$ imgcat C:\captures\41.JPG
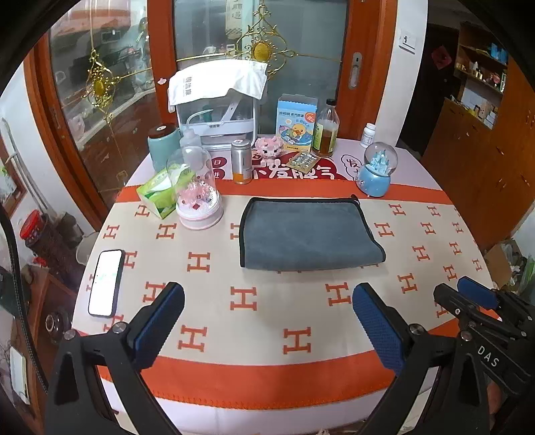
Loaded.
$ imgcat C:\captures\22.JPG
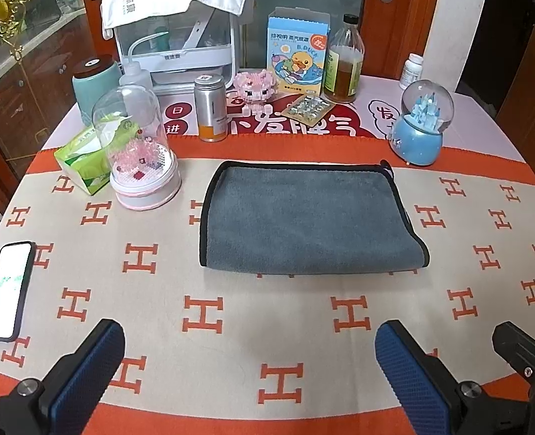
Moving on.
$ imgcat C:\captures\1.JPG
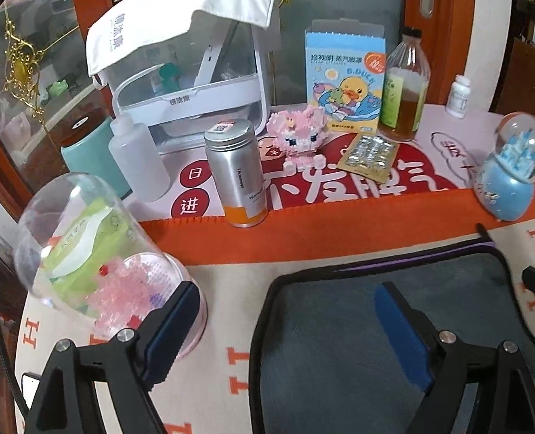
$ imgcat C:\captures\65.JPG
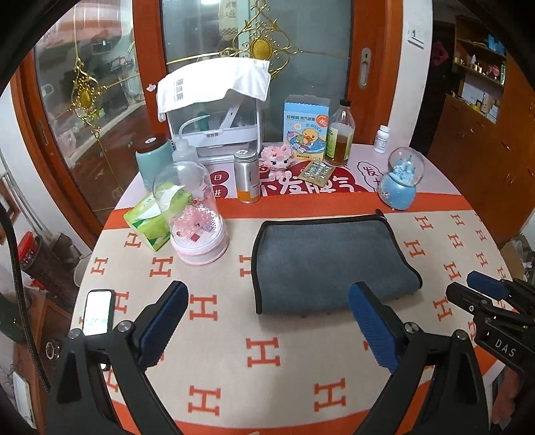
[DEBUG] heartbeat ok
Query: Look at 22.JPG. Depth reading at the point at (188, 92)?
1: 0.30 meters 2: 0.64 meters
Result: 2
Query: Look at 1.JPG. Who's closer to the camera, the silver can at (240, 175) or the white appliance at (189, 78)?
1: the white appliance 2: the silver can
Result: 2
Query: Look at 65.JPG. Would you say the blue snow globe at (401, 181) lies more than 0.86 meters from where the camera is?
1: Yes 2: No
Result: 2
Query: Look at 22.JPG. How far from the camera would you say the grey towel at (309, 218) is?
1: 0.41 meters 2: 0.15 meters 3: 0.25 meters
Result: 1
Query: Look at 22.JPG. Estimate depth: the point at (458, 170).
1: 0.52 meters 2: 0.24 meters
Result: 1
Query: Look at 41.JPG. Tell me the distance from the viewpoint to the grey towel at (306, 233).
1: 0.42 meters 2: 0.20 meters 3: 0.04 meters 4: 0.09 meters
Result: 1
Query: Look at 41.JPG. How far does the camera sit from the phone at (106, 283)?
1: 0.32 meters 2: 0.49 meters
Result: 1
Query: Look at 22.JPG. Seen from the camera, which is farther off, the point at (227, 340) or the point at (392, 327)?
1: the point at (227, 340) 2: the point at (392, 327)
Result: 1
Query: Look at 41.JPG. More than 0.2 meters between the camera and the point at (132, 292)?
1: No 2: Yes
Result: 2
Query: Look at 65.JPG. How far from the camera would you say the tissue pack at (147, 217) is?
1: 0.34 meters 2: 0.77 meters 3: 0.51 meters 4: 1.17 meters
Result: 1
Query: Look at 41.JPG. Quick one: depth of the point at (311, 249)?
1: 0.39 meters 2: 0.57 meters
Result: 1
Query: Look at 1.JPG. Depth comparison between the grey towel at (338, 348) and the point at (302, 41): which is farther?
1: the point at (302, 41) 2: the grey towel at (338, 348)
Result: 1
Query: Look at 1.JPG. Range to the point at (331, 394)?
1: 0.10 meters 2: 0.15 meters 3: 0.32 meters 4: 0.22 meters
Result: 2
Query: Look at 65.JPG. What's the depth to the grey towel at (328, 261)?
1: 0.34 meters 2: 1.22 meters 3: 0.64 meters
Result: 1
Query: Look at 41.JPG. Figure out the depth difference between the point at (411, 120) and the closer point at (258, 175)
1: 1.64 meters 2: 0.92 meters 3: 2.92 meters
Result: 1
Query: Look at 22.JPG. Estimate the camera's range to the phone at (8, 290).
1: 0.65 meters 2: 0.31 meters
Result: 2
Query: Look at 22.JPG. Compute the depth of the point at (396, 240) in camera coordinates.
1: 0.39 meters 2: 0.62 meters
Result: 1
